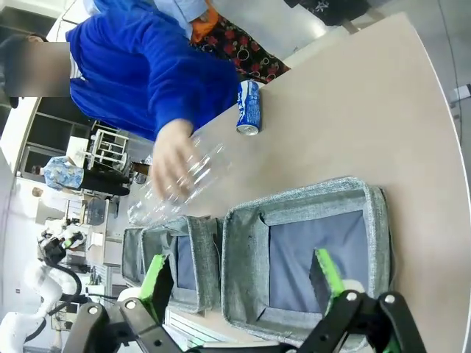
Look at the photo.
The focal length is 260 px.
### Check whether the blue can measures more than 10 cm from side to side. (yes/no)
no

### What's the real length of the blue can, longest dimension? Use a full sentence.
At its longest, the blue can measures roughly 13.2 cm.

